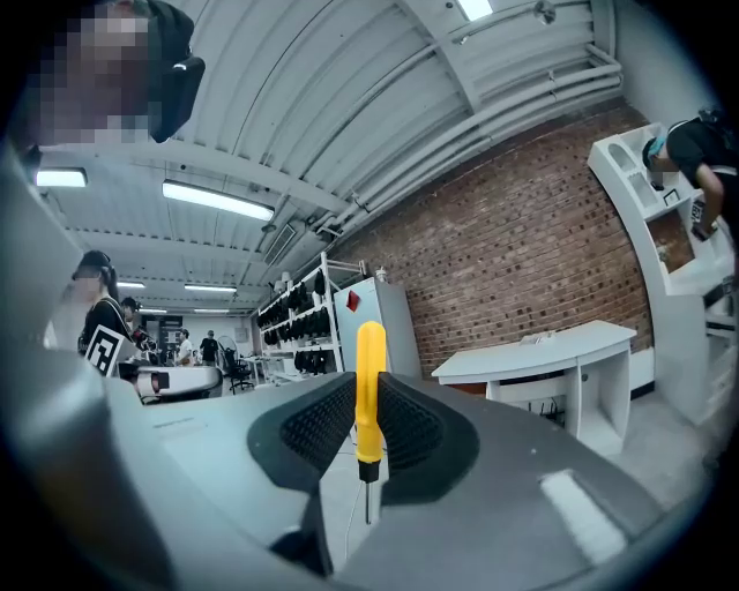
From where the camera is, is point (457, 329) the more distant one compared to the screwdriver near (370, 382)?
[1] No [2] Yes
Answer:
[2]
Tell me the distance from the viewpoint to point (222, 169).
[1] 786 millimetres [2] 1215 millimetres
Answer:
[2]
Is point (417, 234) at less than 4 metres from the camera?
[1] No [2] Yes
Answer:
[2]
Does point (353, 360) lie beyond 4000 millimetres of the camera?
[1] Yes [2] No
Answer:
[2]
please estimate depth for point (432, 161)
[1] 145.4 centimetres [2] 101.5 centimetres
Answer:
[1]
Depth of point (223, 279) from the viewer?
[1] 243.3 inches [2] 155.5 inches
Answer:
[2]
